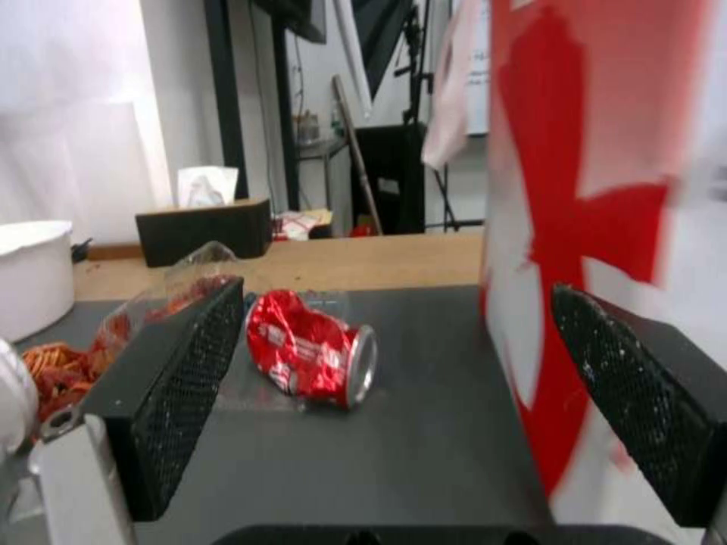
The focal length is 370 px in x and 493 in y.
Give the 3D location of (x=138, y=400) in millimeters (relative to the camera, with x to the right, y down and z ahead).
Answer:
(-46, 19, 74)

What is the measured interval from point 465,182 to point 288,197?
5.396 feet

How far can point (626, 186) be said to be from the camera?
14.3 centimetres

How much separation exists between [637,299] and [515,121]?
12.2 centimetres

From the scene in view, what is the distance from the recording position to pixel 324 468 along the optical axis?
0.274 metres

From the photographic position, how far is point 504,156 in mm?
255

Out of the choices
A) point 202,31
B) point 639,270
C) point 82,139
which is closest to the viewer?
point 639,270

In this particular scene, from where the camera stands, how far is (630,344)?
8.8cm

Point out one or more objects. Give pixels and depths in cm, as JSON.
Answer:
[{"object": "can", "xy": [314, 351], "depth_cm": 33.4}, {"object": "bag", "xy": [606, 190], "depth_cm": 15.3}]

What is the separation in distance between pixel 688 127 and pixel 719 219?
2.8cm

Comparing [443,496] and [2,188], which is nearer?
[443,496]

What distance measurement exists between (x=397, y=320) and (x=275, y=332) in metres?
0.161

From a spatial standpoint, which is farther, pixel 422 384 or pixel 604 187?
pixel 422 384

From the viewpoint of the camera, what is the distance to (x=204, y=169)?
2.388ft

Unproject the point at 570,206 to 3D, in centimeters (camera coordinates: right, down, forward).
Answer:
(10.2, -2.5, 17.9)

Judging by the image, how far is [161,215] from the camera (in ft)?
2.216

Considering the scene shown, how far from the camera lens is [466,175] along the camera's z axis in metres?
2.655

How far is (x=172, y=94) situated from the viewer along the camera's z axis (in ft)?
2.603
